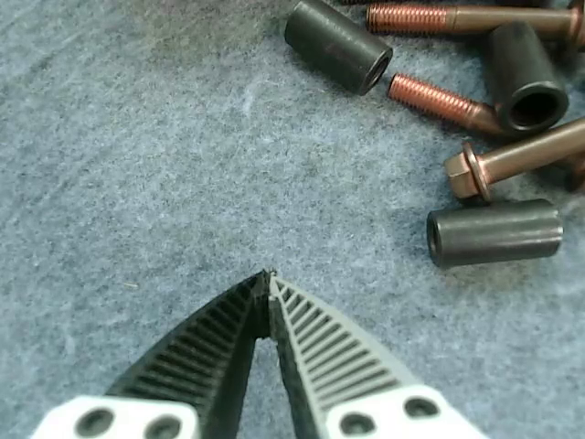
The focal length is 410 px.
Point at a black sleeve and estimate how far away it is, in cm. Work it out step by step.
Position in the image: (494, 233)
Endpoints: (491, 204), (497, 260)
Size in the image = √((497 − 491)² + (260 − 204)²) = 56 px
Physical size ≈ 1.7 cm
Depth = focal length × physical size / size in the image = 410 × 1.7 / 56 = 12.4 cm
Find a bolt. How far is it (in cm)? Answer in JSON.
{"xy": [512, 160], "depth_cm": 12.2}
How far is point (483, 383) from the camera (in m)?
0.13
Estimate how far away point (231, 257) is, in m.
0.14
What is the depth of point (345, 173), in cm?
14.1
